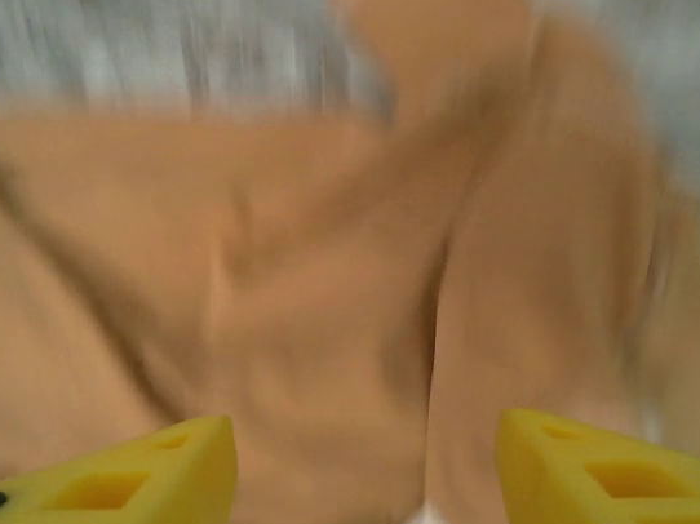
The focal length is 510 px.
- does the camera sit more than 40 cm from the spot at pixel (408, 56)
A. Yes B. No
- B
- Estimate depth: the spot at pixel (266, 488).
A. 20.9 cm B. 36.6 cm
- A
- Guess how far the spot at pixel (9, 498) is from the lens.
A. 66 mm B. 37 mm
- A
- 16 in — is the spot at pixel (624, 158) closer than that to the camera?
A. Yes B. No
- A
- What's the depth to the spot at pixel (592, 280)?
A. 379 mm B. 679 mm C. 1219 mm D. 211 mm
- D
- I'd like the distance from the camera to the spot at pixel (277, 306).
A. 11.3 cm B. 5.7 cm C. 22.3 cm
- C
